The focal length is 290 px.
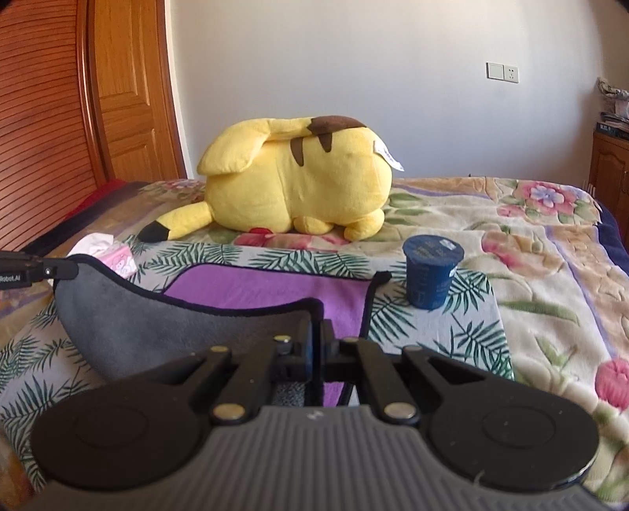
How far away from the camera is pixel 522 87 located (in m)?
0.954

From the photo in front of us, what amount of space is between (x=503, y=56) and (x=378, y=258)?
1351 millimetres

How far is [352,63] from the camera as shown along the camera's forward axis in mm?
1197

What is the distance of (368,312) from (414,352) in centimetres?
22.9

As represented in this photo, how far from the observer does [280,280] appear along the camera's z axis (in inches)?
14.74

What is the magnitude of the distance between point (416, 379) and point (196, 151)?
2.006 m

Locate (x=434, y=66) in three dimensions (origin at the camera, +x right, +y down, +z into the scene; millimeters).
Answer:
(557, -908, 1076)

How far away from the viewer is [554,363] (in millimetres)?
227

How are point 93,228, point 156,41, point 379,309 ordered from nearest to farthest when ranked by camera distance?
point 379,309, point 93,228, point 156,41

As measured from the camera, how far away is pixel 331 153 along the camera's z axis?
0.476m

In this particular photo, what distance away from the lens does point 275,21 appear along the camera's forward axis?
1156mm

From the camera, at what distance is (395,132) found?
1319 millimetres

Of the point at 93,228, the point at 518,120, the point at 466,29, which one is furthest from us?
the point at 518,120

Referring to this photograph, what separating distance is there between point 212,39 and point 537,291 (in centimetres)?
190.7

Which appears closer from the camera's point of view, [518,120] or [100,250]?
[100,250]

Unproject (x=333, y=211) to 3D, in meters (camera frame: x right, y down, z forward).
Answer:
(0.028, -0.082, 0.504)

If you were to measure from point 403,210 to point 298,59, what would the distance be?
46.42 inches

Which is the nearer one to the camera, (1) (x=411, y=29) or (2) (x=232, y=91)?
(1) (x=411, y=29)

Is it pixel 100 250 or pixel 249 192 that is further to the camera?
pixel 249 192

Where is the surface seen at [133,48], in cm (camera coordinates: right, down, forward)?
(-107.7, -123.4, 111.1)

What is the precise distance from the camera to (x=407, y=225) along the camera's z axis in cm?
53.2

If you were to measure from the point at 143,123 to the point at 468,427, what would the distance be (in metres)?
1.877

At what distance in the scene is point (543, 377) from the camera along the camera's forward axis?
0.213m
